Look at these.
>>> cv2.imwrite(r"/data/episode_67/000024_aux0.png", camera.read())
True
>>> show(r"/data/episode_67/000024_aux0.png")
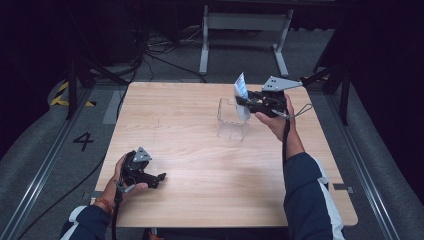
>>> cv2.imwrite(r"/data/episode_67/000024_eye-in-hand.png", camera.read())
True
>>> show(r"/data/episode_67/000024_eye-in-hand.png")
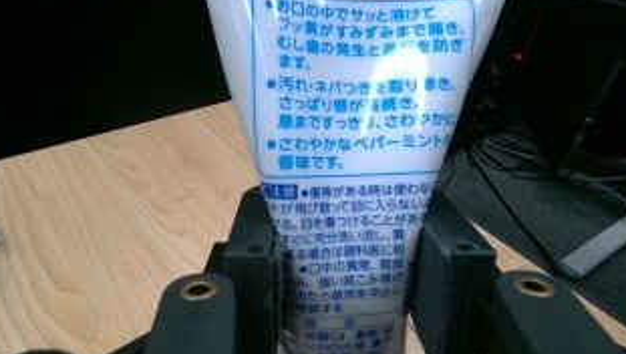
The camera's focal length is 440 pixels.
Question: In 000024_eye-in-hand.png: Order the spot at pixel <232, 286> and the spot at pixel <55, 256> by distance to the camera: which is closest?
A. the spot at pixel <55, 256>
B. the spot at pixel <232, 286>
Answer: B

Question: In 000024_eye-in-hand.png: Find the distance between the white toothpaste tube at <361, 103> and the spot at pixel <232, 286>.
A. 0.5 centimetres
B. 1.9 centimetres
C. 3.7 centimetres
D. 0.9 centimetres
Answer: C

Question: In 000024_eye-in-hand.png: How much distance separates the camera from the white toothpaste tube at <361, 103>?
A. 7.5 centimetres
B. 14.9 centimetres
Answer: A

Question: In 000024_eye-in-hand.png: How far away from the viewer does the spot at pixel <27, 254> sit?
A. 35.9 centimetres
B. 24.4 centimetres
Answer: A

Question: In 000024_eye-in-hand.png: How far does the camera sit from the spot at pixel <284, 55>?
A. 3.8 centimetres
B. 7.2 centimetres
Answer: B

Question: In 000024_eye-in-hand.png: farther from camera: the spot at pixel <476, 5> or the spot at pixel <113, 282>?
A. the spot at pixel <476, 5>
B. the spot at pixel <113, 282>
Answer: B

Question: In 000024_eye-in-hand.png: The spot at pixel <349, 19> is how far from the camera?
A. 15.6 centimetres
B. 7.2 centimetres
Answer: B

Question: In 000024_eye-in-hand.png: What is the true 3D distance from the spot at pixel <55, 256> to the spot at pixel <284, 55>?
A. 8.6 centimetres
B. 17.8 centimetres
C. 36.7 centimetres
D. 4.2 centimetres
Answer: C

